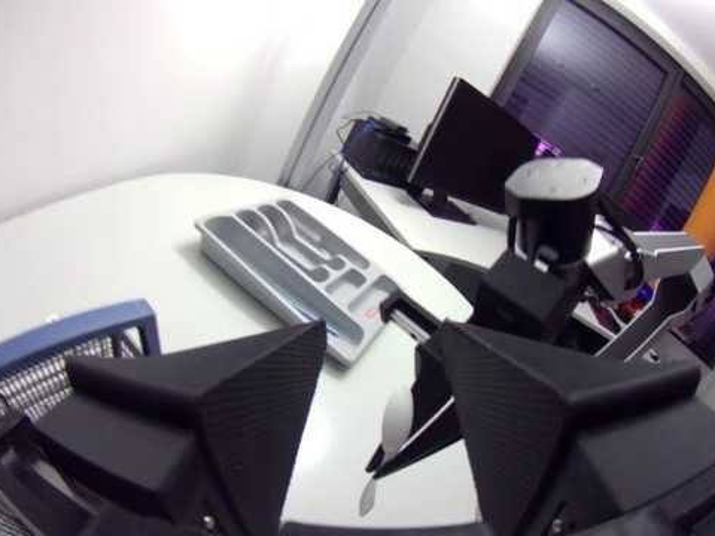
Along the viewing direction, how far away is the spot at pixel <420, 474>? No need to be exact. about 39 cm
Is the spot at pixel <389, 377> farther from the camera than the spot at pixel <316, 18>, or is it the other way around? the spot at pixel <316, 18>
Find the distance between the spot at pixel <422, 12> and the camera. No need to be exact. about 168 cm
